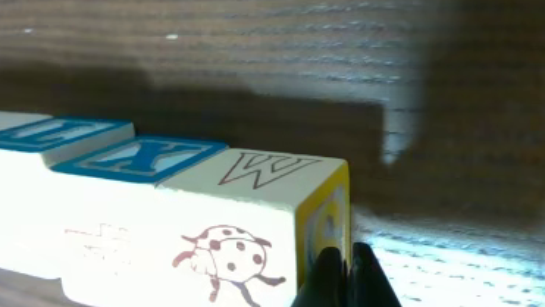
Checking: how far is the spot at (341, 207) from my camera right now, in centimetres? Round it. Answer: ~10cm
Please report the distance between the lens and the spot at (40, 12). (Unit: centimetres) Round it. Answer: ~14cm
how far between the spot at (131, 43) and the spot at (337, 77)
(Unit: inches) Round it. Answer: ~2in
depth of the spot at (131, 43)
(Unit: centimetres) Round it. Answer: ~13cm
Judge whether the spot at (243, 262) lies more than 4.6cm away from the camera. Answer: yes
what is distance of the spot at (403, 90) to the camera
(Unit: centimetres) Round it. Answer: ~10cm
